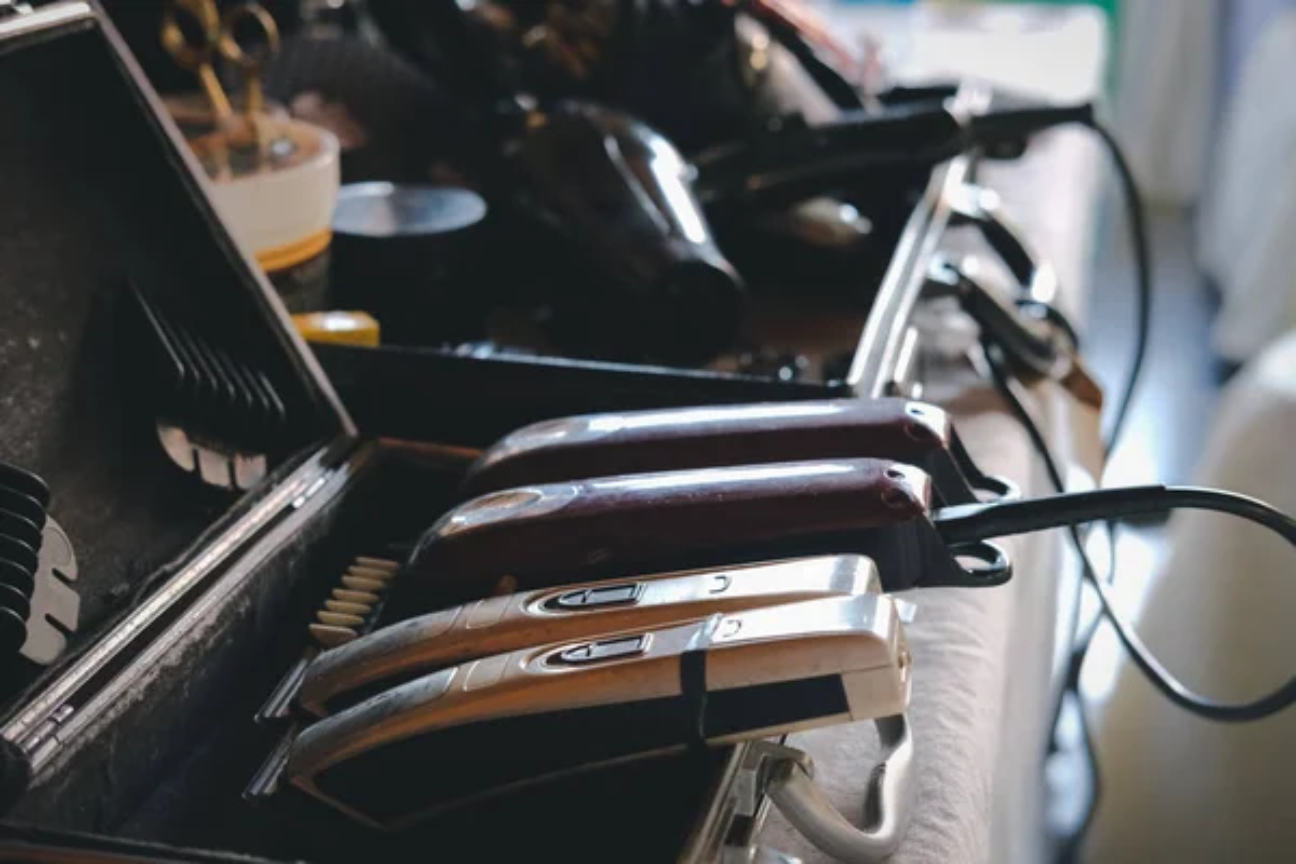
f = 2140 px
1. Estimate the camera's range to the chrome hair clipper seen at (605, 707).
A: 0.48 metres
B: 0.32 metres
A
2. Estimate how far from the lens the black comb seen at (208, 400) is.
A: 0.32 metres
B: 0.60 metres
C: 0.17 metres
B
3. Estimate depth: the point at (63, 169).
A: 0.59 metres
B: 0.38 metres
A
